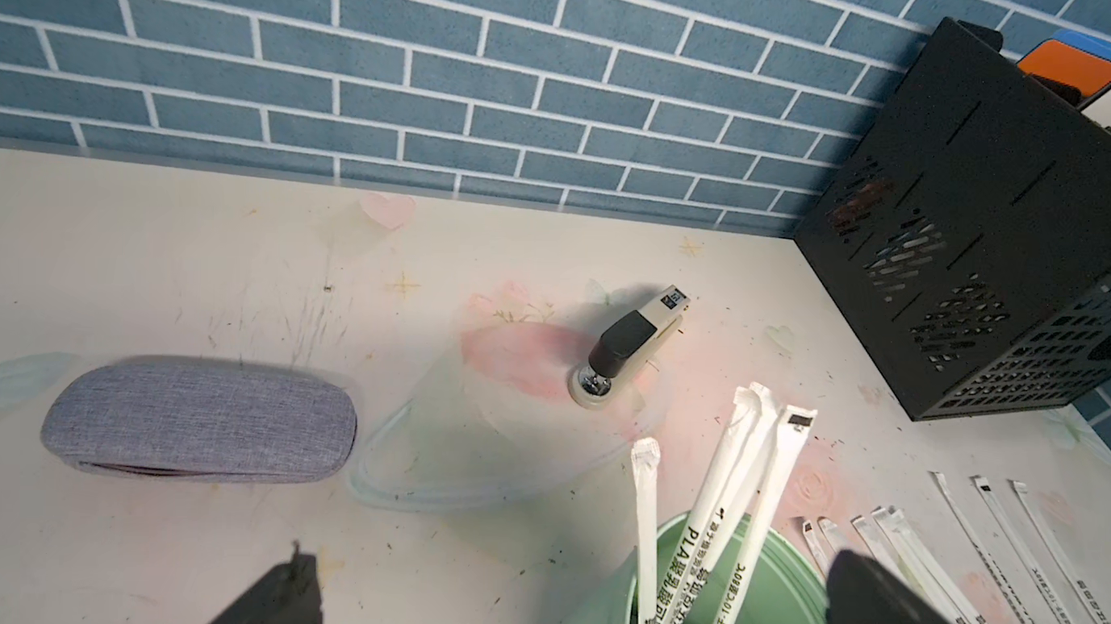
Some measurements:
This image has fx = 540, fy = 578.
The grey fabric case located at <181, 418> has a width of 7 cm.
In the real scene, the black file holder located at <988, 237> and the grey fabric case located at <181, 418> are separated by 63 cm, point to point.
Of the black file holder located at <988, 237> and the grey fabric case located at <181, 418>, the one nearer the lens is the grey fabric case.
